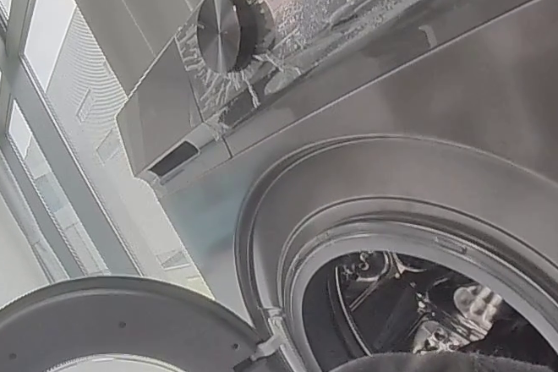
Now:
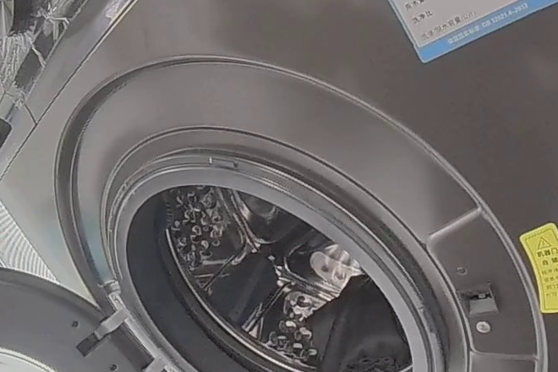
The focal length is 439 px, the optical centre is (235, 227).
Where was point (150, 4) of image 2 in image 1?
[405, 80]
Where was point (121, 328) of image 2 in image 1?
[276, 353]
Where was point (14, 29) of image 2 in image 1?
[233, 67]
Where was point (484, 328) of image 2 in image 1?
out of view
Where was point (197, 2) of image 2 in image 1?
[468, 94]
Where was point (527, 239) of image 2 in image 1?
out of view
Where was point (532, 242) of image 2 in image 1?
out of view
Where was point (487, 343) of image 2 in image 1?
out of view
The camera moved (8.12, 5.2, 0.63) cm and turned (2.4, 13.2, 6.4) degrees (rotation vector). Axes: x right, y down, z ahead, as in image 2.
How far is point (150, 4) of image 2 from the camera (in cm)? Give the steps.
Same point in image 1: (405, 80)
Lens distortion: too large to triangulate
Depth by eye ≈ 23.6 cm
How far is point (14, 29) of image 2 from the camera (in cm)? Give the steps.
Same point in image 1: (233, 67)
Lens distortion: too large to triangulate
Depth by eye ≈ 28.8 cm
